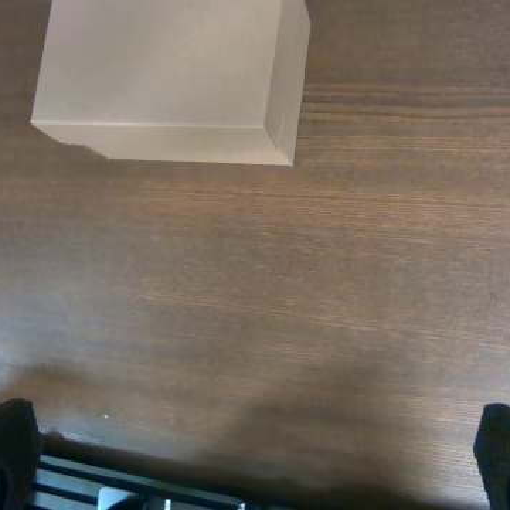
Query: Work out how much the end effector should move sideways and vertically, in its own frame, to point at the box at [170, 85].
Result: left: 66mm and up: 44mm
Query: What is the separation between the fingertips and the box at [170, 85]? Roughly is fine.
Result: ~291mm
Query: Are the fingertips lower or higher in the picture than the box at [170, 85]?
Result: lower
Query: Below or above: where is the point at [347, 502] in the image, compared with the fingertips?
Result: below
